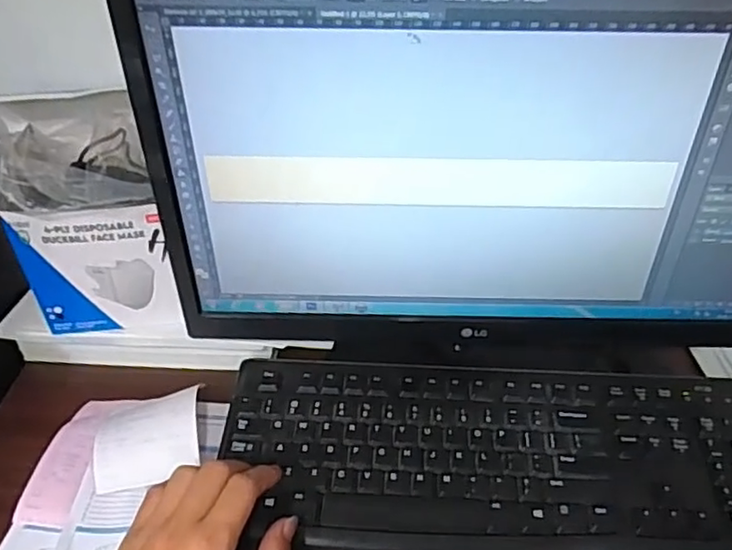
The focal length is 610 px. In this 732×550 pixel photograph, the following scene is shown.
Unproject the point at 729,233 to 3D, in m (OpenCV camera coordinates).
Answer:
(0.245, -0.027, 0.406)

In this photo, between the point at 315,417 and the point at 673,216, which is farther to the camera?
the point at 315,417

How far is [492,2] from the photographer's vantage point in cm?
33.2

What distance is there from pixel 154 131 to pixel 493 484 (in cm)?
32.7

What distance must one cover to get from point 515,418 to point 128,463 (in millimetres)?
292

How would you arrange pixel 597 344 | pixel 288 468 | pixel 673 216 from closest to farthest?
pixel 673 216 < pixel 288 468 < pixel 597 344

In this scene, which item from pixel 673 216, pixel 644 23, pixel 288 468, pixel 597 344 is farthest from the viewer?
pixel 597 344

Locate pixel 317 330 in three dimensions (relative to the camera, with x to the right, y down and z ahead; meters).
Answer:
(-0.043, 0.050, 0.548)

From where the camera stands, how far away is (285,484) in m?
0.43

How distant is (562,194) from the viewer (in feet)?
1.40

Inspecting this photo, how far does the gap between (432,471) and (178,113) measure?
295mm

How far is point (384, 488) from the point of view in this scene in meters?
0.43

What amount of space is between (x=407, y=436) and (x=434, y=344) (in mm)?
120

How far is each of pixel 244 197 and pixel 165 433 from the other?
0.19 m

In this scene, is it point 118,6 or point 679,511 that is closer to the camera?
point 118,6

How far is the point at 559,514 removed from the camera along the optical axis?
412 mm

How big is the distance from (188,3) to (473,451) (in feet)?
1.13

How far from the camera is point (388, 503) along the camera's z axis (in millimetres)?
425

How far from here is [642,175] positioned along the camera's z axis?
1.302ft

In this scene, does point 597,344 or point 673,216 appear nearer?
point 673,216

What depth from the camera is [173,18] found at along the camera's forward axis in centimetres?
34.6

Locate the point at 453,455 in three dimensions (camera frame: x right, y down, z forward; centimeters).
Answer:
(6.6, 13.4, 44.5)

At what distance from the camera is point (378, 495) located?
1.408 ft
